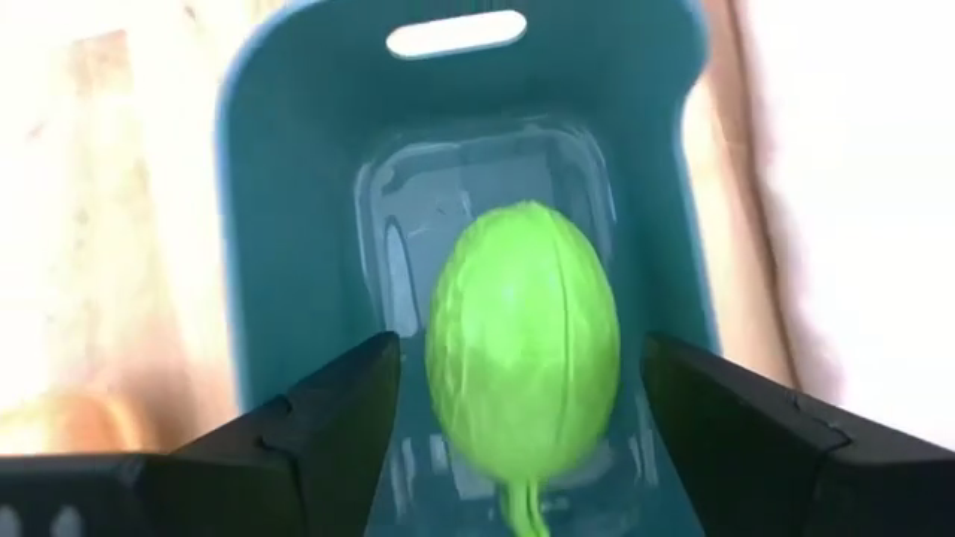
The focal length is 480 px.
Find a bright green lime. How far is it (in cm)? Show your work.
Location: (523, 355)
Endpoints: (427, 368), (618, 368)
Span in pixels = 618 - 427 = 191 px
Actual span ~ 4.4 cm
Depth = focal length * actual span / span in pixels = 480 * 4.4 / 191 = 11.1 cm
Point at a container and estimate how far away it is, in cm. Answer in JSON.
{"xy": [382, 142], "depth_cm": 15.0}
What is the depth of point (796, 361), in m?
0.143
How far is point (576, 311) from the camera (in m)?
0.105
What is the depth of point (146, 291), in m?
0.159
